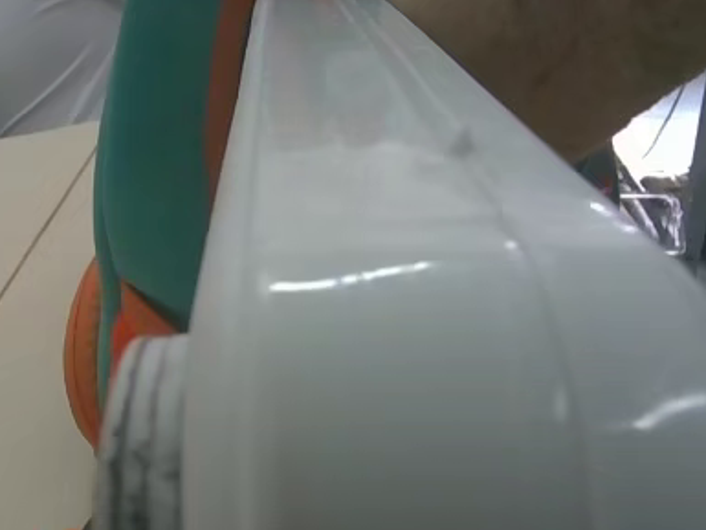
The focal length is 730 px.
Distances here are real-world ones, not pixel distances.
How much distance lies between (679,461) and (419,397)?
0.065ft

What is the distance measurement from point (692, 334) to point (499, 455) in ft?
0.07

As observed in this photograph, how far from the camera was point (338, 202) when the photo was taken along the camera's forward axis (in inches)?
2.89

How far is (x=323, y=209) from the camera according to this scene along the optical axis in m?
0.07

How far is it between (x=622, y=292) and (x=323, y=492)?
30mm

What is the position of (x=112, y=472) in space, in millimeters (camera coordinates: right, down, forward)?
(-20, 17, 57)

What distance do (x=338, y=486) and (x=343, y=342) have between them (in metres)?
0.01

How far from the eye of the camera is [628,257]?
66mm

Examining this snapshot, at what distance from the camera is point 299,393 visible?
0.177 feet

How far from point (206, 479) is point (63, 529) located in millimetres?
259

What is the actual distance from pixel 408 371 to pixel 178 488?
0.02m

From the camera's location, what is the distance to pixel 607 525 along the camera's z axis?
0.05m

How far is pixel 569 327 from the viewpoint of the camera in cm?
5.9

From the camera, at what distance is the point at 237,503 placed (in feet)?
0.17

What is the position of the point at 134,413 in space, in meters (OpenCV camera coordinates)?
(-0.018, 0.013, 0.059)

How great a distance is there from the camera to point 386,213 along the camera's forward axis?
7.2 centimetres

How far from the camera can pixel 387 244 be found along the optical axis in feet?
0.22

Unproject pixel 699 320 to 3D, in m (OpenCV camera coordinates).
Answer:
(0.028, 0.005, 0.063)
